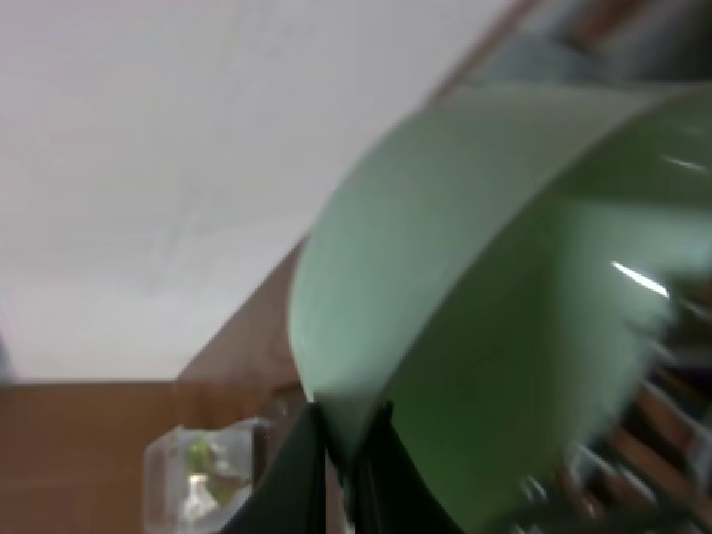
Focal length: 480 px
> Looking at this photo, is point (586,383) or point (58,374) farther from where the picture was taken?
point (58,374)
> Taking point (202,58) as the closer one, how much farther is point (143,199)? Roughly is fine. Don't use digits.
fourteen centimetres
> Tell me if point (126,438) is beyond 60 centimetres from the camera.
yep
